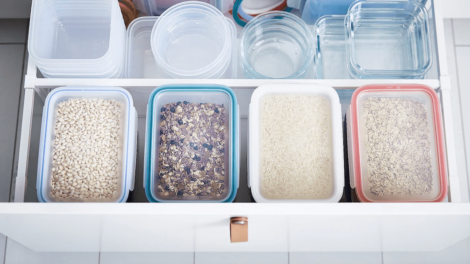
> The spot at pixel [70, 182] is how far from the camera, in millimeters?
The depth is 811 millimeters.
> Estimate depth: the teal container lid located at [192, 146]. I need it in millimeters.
The depth is 836 millimeters.
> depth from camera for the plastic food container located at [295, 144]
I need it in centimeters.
Approximately 83.7 centimeters.
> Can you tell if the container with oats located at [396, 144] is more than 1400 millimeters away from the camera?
no
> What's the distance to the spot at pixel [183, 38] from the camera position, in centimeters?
94.6 centimeters, roughly.
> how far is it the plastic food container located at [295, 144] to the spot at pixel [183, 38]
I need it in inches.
It's about 11.5 inches.
